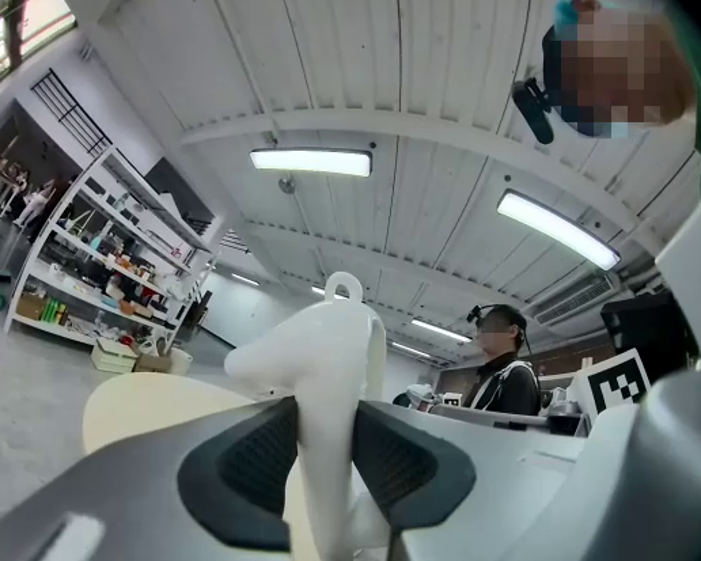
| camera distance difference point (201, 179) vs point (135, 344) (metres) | 0.90 |
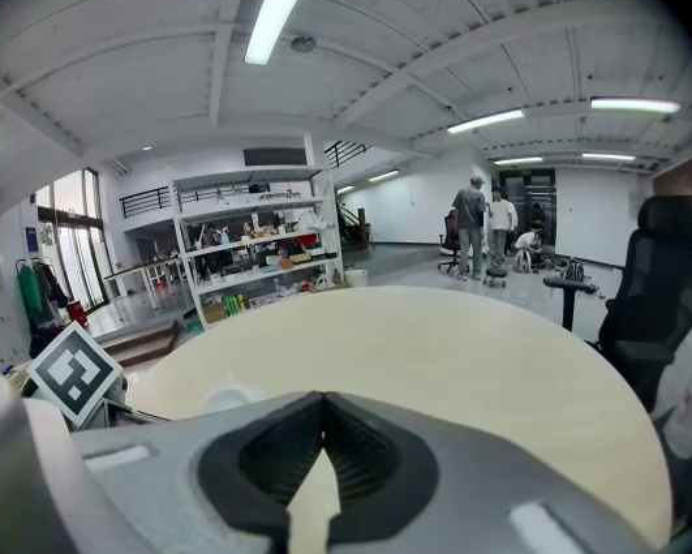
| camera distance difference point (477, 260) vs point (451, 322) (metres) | 2.75 |
